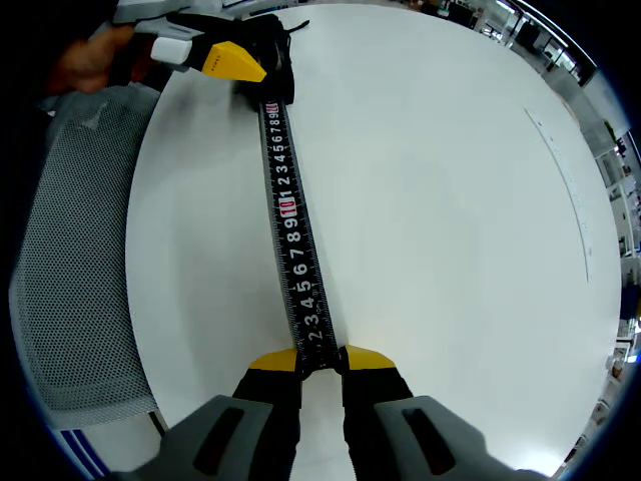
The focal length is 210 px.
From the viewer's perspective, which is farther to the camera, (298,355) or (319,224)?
(319,224)

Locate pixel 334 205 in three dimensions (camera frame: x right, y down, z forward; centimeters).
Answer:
(0.6, -2.8, 14.3)

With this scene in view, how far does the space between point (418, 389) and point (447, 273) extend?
89mm

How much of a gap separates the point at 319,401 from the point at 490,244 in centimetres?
17.8

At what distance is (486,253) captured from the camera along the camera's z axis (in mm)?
134

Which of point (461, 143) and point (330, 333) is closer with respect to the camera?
point (330, 333)

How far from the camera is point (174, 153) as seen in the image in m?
0.158

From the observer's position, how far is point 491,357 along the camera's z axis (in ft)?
0.388

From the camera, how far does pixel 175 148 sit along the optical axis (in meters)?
0.159

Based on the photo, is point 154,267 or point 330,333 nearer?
point 330,333

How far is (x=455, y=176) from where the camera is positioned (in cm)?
14.6

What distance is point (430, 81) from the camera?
0.170 metres

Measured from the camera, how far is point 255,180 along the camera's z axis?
5.82 inches

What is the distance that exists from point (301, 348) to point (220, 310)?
0.218 feet

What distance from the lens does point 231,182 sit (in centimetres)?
14.8

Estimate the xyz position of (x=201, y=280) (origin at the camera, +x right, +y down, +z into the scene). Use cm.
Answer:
(-9.0, 2.4, 13.5)

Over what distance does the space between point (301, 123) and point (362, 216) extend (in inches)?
3.80

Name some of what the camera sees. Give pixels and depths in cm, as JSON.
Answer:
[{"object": "blade", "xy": [284, 210], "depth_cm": 12.3}]
